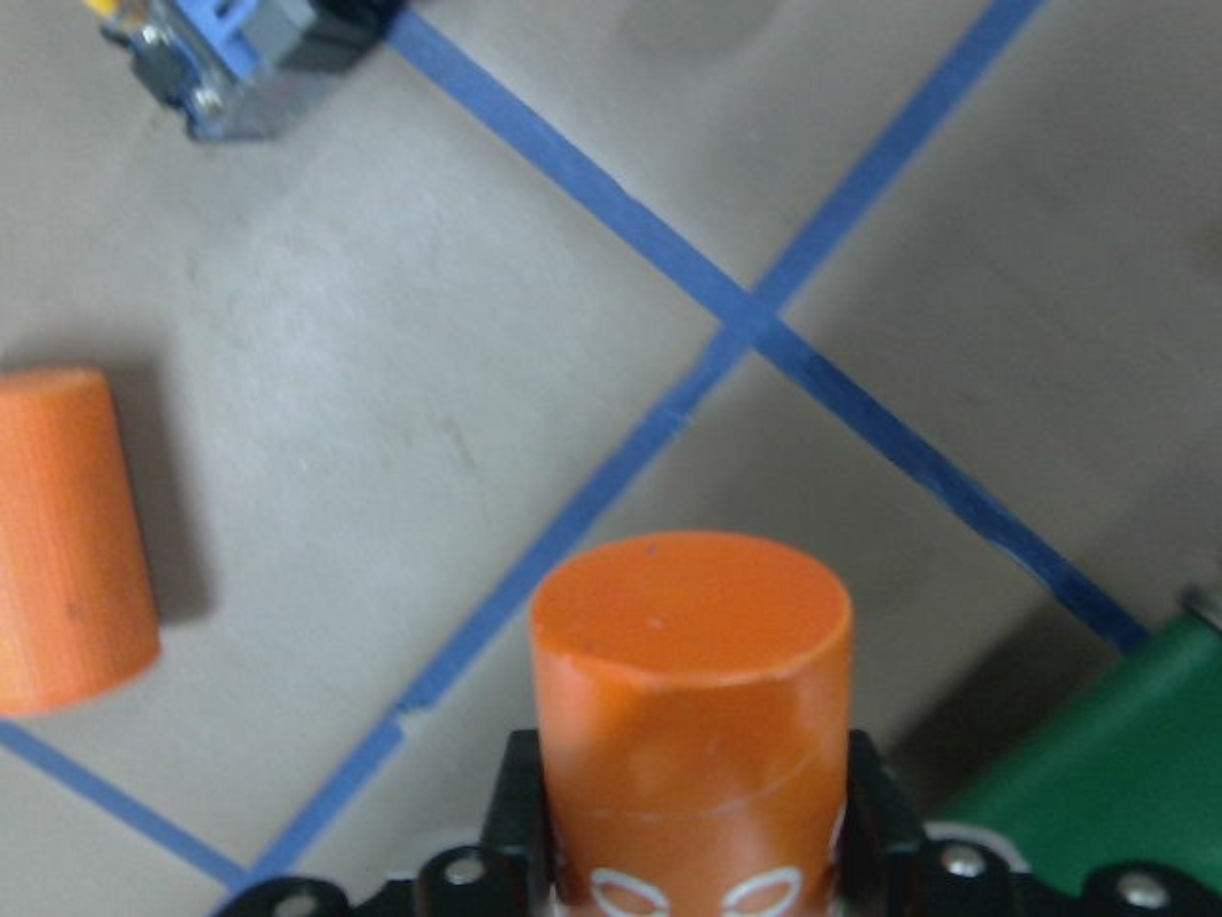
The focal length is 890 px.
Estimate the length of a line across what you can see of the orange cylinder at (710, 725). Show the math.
Actual span ≈ 4.4 cm
Endpoints: (541, 725), (846, 725)
Apparent span = 846 - 541 = 305 px
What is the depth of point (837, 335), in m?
0.23
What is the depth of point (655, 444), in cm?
24.2
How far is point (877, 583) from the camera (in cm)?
25.3
